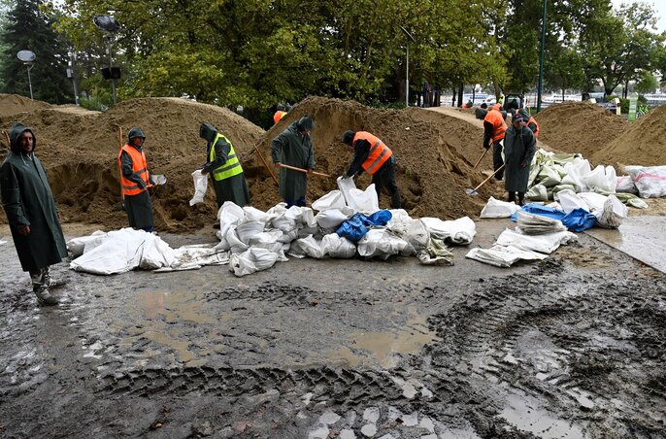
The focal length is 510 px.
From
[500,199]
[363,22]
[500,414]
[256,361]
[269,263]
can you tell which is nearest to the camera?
[500,414]

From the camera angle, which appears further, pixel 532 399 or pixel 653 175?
pixel 653 175

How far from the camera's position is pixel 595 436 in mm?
2758

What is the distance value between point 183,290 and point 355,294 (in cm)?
174

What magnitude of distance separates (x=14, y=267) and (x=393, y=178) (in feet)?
17.1

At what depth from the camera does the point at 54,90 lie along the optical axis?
34125 millimetres

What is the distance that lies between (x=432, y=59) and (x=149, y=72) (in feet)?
34.8

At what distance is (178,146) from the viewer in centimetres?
1244

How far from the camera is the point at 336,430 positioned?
9.34ft

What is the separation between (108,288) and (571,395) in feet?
14.2

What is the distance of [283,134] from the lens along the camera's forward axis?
757 centimetres

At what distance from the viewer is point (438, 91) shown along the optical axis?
93.9 feet

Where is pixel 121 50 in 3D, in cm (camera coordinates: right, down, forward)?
(-832, -668, 2020)

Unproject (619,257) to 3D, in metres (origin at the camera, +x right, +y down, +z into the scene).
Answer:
(3.33, 0.44, 5.94)

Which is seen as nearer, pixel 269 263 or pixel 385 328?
pixel 385 328

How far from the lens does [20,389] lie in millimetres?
3312

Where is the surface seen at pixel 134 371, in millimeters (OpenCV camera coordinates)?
(-1347, 1031, 3477)

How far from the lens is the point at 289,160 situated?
25.0 ft

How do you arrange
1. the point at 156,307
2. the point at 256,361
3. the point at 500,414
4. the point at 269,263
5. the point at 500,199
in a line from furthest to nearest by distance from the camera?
the point at 500,199 → the point at 269,263 → the point at 156,307 → the point at 256,361 → the point at 500,414

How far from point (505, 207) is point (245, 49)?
36.6 ft

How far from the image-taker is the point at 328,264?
598 centimetres

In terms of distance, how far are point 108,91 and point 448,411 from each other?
1186 inches

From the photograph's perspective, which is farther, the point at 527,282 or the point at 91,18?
the point at 91,18
